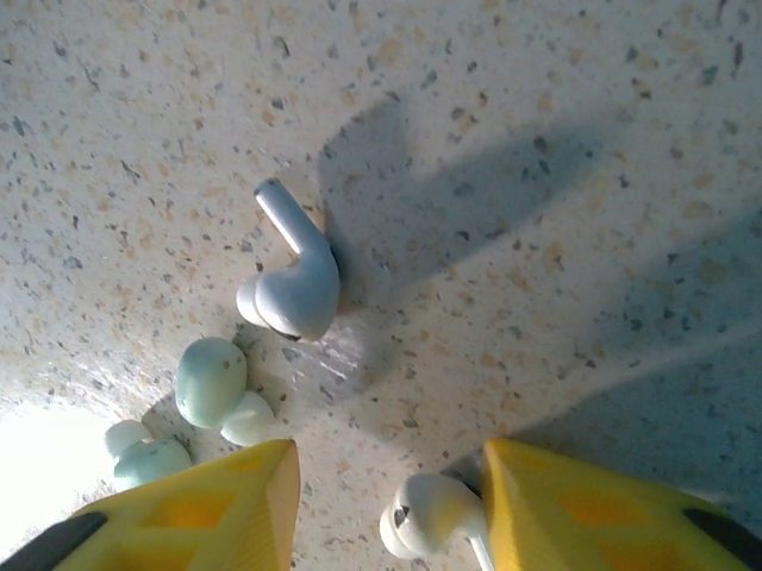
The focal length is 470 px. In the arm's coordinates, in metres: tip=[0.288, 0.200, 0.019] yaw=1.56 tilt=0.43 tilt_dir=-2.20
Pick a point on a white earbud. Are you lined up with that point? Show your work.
White earbud: at (430, 513)
Where the gripper would land: (405, 439)
Gap right in the picture ≈ 0.009 m
Gap up in the picture ≈ -0.008 m
Picture right, in the arm's axes = (cos(yaw), sin(yaw)) = (cos(1.56), sin(1.56)) = (0.011, 1.000)
Picture up, in the arm's axes = (-sin(yaw), cos(yaw)) = (-1.000, 0.011)
Move = gap right × picture right + gap up × picture up = 0.009 × (0.011, 1.000) + (-0.008) × (-1.000, 0.011) = (0.008, 0.009) m
Target = tip + move = (0.288, 0.200) + (0.008, 0.009) = (0.296, 0.209) m
Distance to move = √(0.008² + 0.009²) = 0.012 m
Lined up (within 0.02 m)? 0.012 < 0.02, so yes
